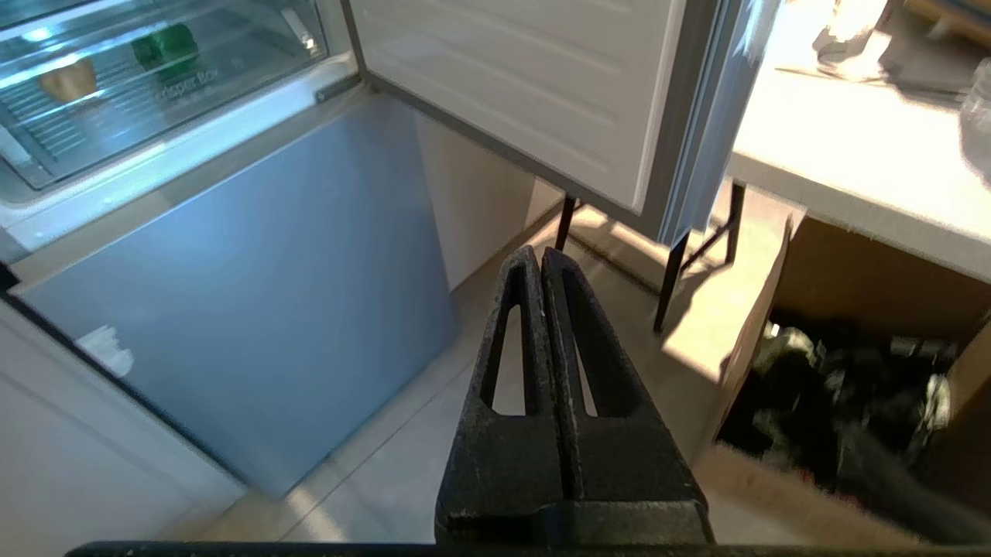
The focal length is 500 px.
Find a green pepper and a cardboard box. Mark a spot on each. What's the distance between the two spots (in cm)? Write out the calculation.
Green pepper: pixel (166, 47), depth ≈ 64.4 cm
Cardboard box: pixel (845, 277), depth ≈ 113.3 cm
Offset in the image plane ≈ 126.9 cm
Depth offset = 113.3 − 64.4 = 48.9 cm
Straight-line distance = √(offset in the image plane² + depth offset²) = √(126.9² + 48.9²) = 136.0 cm
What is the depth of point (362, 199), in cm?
90.5
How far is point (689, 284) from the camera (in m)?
1.503
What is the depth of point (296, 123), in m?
0.782
